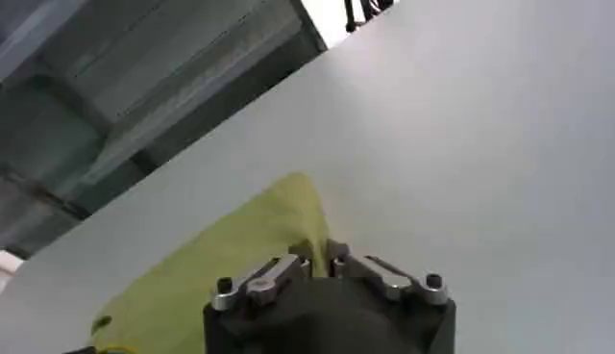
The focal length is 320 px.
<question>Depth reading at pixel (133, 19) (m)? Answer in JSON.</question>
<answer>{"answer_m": 1.123}</answer>
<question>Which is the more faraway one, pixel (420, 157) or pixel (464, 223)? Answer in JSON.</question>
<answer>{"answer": "pixel (420, 157)"}</answer>
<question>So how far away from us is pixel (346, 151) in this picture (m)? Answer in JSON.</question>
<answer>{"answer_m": 0.311}</answer>
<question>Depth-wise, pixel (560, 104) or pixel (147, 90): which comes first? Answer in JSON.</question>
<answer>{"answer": "pixel (560, 104)"}</answer>
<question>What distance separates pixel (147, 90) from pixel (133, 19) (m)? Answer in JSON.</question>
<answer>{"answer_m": 0.265}</answer>
